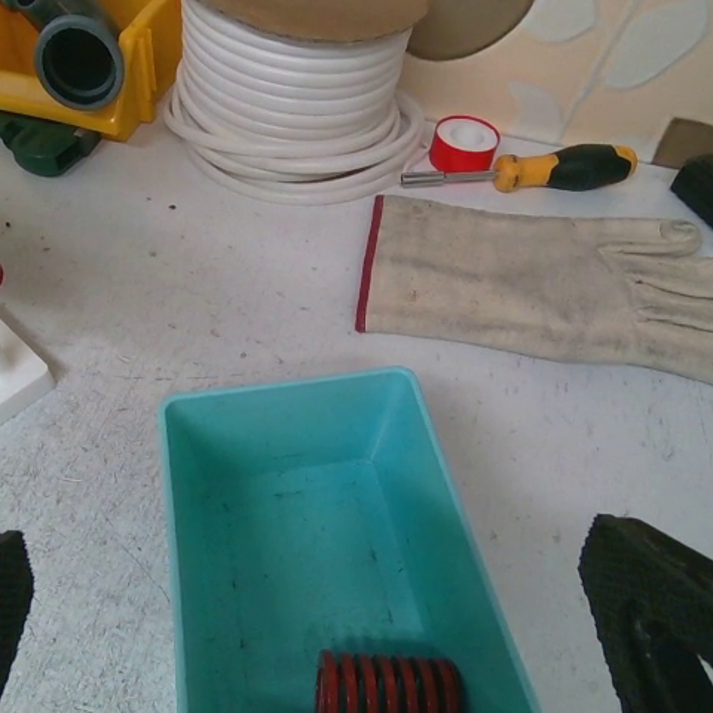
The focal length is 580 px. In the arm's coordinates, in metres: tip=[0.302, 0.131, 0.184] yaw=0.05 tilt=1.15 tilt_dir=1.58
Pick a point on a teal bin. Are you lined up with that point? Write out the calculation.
Teal bin: pixel (265, 446)
Spot straight below the gripper: (266, 703)
Offset right in the picture ≈ -0.005 m
Offset up in the picture ≈ 0.100 m
Picture right, in the arm's axes = (cos(yaw), sin(yaw)) = (cos(0.05), sin(0.05)) = (0.999, 0.050)
Picture up, in the arm's axes = (-sin(yaw), cos(yaw)) = (-0.050, 0.999)
Move = offset right × picture right + offset up × picture up = -0.005 × (0.999, 0.050) + 0.100 × (-0.050, 0.999) = (-0.010, 0.100) m
New position = tip + move = (0.302, 0.131) + (-0.010, 0.100) = (0.292, 0.231) m
Distance to move = √((-0.010)² + 0.100²) = 0.100 m
Lined up (within 0.02 m)? 0.100 ≥ 0.02, so no
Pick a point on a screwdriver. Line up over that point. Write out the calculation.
Screwdriver: pixel (562, 164)
Spot straight below the gripper: (266, 703)
Offset right in the picture ≈ 0.207 m
Offset up in the picture ≈ 0.344 m
Picture right, in the arm's axes = (cos(yaw), sin(yaw)) = (cos(0.05), sin(0.05)) = (0.999, 0.050)
Picture up, in the arm's axes = (-sin(yaw), cos(yaw)) = (-0.050, 0.999)
Move = offset right × picture right + offset up × picture up = 0.207 × (0.999, 0.050) + 0.344 × (-0.050, 0.999) = (0.190, 0.354) m
New position = tip + move = (0.302, 0.131) + (0.190, 0.354) = (0.492, 0.485) m
Distance to move = √(0.190² + 0.354²) = 0.402 m
Lined up already (within 0.02 m)? 0.402 ≥ 0.02, so no
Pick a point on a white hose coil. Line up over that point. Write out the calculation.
White hose coil: pixel (294, 106)
Spot straight below the gripper: (266, 703)
Offset right in the picture ≈ 0.005 m
Offset up in the picture ≈ 0.324 m
Picture right, in the arm's axes = (cos(yaw), sin(yaw)) = (cos(0.05), sin(0.05)) = (0.999, 0.050)
Picture up, in the arm's axes = (-sin(yaw), cos(yaw)) = (-0.050, 0.999)
Move = offset right × picture right + offset up × picture up = 0.005 × (0.999, 0.050) + 0.324 × (-0.050, 0.999) = (-0.011, 0.324) m
New position = tip + move = (0.302, 0.131) + (-0.011, 0.324) = (0.291, 0.455) m
Distance to move = √((-0.011)² + 0.324²) = 0.324 m
Lined up already (within 0.02 m)? 0.324 ≥ 0.02, so no
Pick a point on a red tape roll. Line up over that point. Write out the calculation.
Red tape roll: pixel (465, 144)
Spot straight below the gripper: (266, 703)
Offset right in the picture ≈ 0.138 m
Offset up in the picture ≈ 0.365 m
Picture right, in the arm's axes = (cos(yaw), sin(yaw)) = (cos(0.05), sin(0.05)) = (0.999, 0.050)
Picture up, in the arm's axes = (-sin(yaw), cos(yaw)) = (-0.050, 0.999)
Move = offset right × picture right + offset up × picture up = 0.138 × (0.999, 0.050) + 0.365 × (-0.050, 0.999) = (0.120, 0.372) m
New position = tip + move = (0.302, 0.131) + (0.120, 0.372) = (0.422, 0.503) m
Distance to move = √(0.120² + 0.372²) = 0.391 m
Lined up already (within 0.02 m)? 0.391 ≥ 0.02, so no
